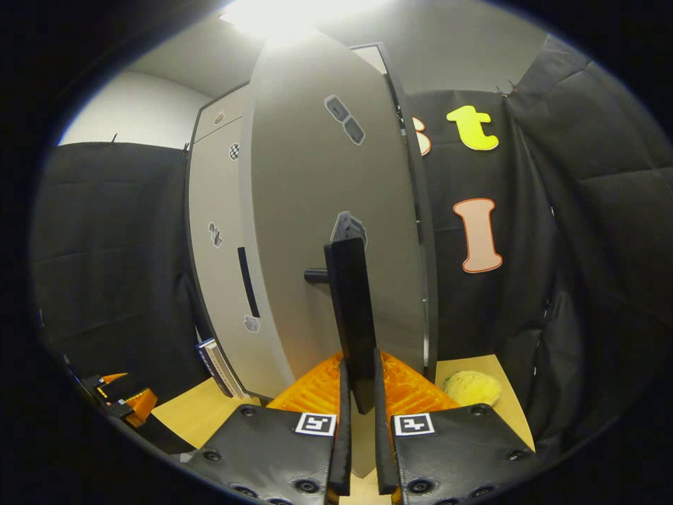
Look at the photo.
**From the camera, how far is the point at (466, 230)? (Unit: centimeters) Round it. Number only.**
77

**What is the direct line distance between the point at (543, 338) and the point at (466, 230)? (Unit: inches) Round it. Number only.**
26

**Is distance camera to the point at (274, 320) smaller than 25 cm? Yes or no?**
yes

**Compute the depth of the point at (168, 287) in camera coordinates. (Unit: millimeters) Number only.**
1155

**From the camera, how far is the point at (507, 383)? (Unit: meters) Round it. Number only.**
0.46

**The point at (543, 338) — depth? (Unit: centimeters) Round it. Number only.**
58

